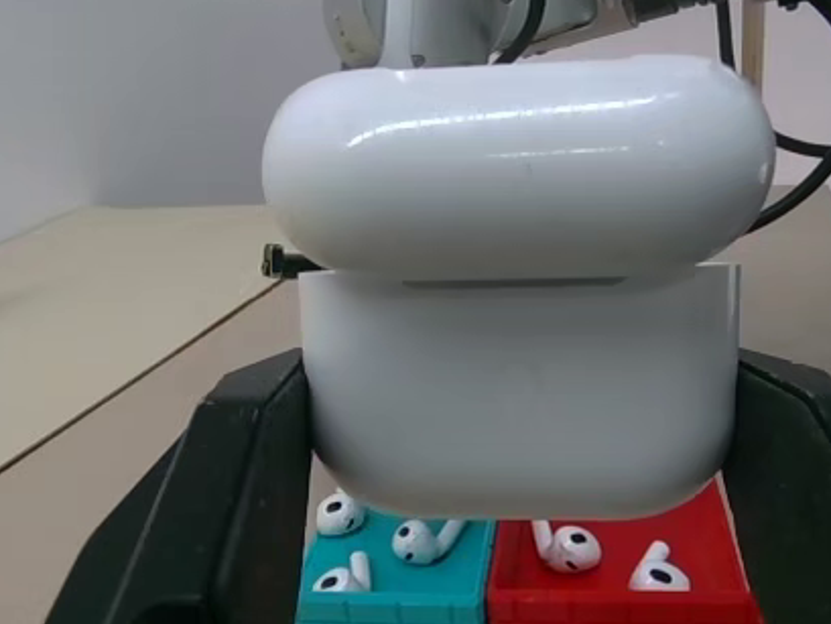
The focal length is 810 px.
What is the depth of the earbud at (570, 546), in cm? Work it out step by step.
Actual size: about 2.0 cm
Endpoints: (537, 546), (600, 546)
Size in the image = 600 - 537 = 63 px
Depth = focal length * actual size / size in the image = 810 * 2.0 / 63 = 25.7 cm
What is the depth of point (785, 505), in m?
0.078
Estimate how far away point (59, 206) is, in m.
0.848
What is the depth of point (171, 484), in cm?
6.9
